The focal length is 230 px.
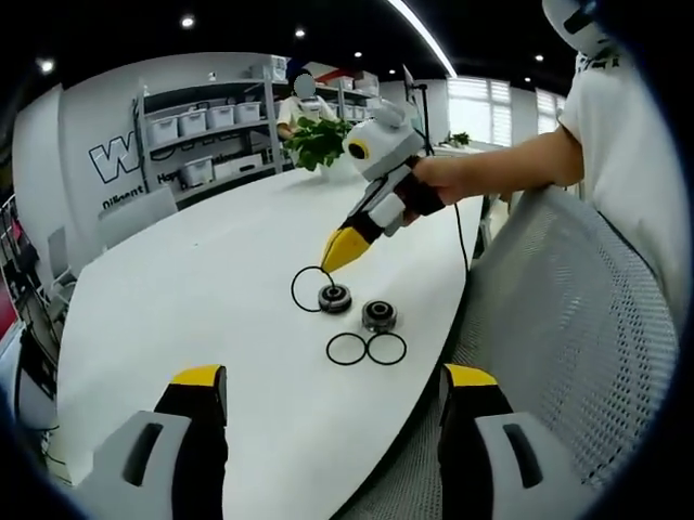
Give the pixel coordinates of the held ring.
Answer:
(311, 290)

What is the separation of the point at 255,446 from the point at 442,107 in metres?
6.320

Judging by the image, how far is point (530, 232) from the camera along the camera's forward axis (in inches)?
8.52

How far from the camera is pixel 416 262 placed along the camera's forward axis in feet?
1.228

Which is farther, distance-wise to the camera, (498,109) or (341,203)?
(498,109)

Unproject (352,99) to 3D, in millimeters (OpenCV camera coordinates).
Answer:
(219, -3280, 3678)

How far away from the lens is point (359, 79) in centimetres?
344.4

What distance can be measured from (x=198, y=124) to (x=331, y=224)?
6.859 feet

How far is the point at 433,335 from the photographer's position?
243 millimetres

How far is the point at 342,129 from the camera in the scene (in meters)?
0.822

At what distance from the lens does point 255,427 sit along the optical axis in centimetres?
16.1

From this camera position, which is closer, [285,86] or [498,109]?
[285,86]

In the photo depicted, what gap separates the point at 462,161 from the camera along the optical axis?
0.229 meters

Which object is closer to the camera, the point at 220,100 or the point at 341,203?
the point at 341,203

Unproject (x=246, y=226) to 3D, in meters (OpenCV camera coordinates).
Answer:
(-0.259, -0.103, 0.582)

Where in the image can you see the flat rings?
(347, 348)

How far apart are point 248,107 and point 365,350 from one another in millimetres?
2604

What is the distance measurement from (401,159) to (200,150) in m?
2.851

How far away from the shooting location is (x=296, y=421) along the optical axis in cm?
16.9

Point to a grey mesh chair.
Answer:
(564, 303)

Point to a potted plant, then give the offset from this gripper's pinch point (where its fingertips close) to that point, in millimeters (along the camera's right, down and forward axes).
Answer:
[320,140], offset (-88, -551, 696)
